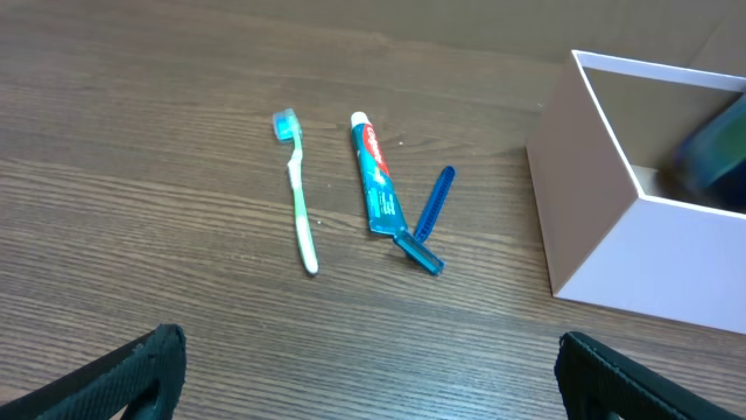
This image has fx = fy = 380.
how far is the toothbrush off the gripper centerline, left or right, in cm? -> 8.6 cm left
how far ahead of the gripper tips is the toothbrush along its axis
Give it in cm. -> about 29.8 cm
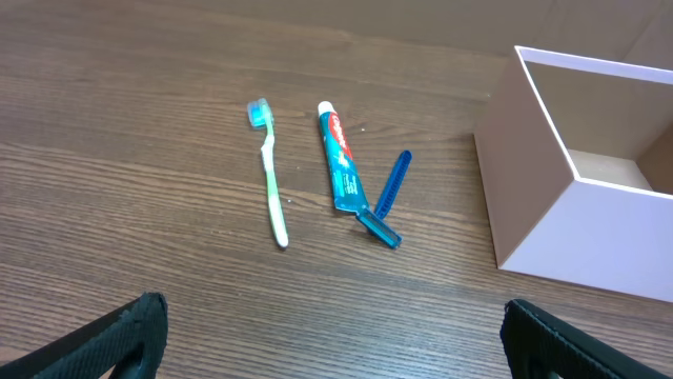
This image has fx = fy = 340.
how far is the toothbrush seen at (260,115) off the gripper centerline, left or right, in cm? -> 8.3 cm left
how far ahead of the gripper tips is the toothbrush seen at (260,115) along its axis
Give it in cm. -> about 29.3 cm
